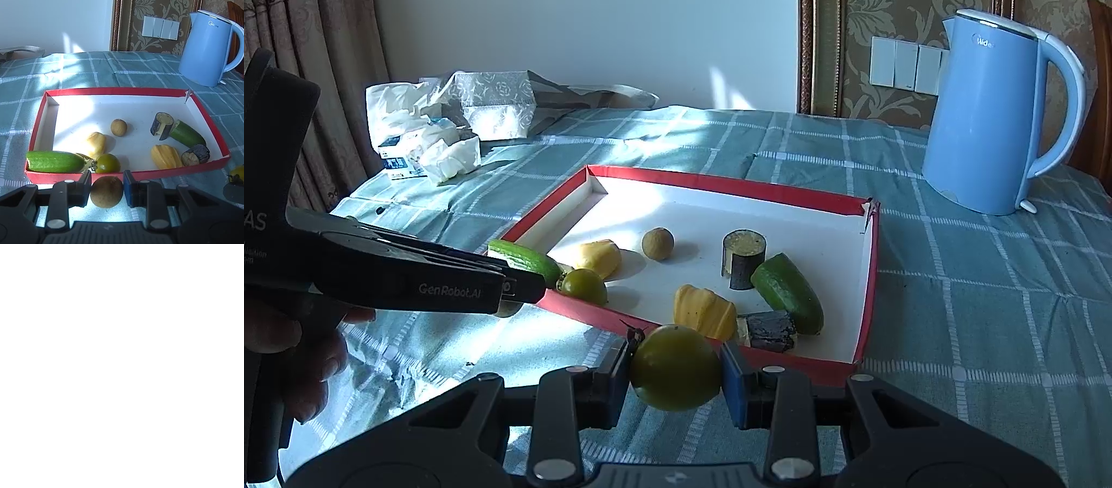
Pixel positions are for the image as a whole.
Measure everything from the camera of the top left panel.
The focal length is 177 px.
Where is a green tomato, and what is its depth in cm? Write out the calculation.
Position in the image: (108, 162)
Endpoints: (96, 163), (120, 163)
Size in pixels = 120 − 96 = 24 px
Actual size ≈ 3.0 cm
Depth = focal length × actual size / size in pixels = 177 × 3.0 / 24 = 22.1 cm
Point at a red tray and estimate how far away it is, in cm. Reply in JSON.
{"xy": [203, 168], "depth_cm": 24.0}
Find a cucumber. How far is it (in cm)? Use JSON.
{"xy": [54, 161], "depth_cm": 21.5}
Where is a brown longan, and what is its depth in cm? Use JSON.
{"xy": [106, 192], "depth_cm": 12.7}
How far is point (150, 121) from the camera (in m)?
0.33
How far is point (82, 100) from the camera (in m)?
0.35
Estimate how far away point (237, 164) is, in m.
0.27
